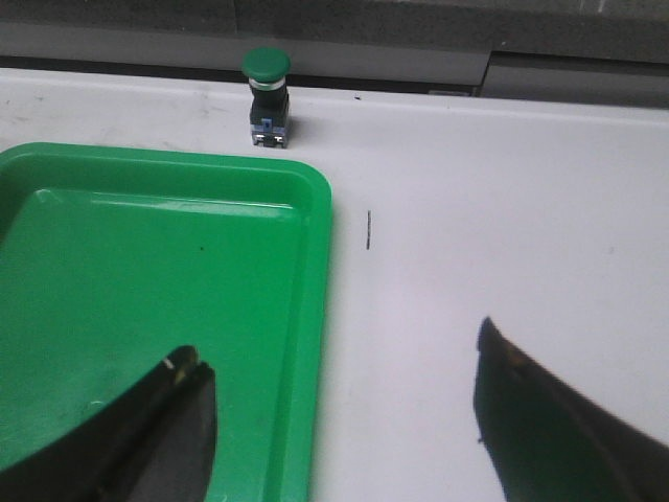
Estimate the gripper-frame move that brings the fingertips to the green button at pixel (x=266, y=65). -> 5.5 cm left / 5.6 cm up / 31.8 cm forward
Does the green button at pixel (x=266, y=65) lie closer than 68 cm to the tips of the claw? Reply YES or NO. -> YES
